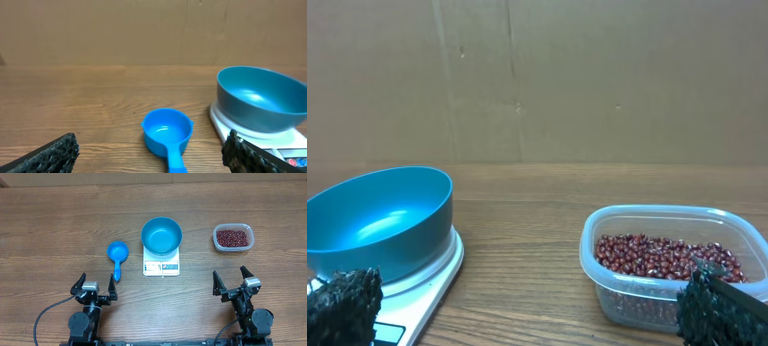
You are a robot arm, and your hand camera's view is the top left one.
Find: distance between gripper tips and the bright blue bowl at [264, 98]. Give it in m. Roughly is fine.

0.36 metres

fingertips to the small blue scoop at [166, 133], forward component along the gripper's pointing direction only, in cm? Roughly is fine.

16 centimetres

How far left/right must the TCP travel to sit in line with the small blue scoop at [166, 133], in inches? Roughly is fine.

1 inch to the right

